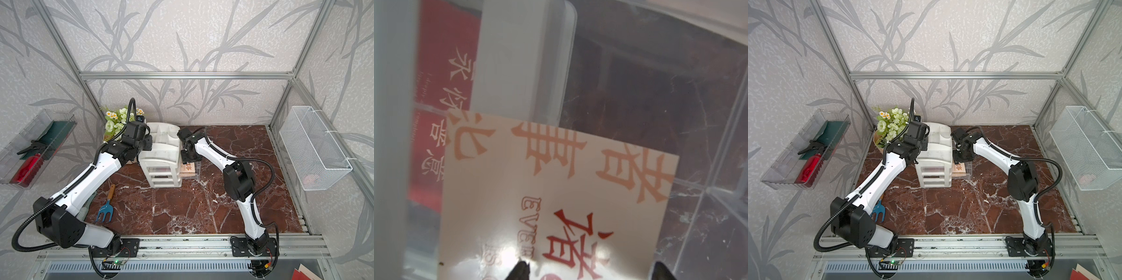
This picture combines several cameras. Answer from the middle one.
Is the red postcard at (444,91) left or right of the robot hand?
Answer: left
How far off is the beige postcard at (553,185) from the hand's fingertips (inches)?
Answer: 1.5 inches
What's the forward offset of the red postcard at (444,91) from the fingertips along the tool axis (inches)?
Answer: 4.2 inches
